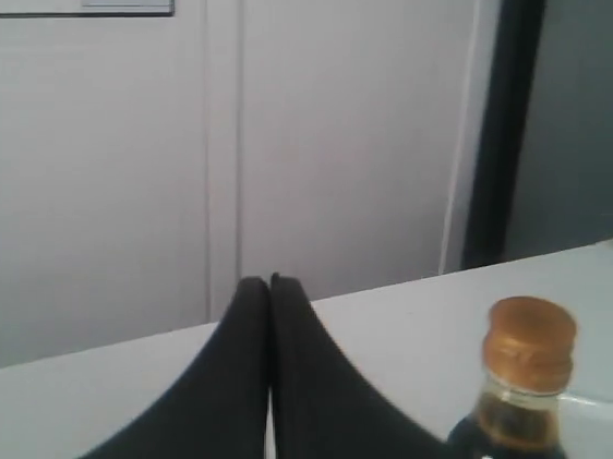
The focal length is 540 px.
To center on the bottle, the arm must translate right.
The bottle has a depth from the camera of 25.8 cm.
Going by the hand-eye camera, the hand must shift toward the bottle down.
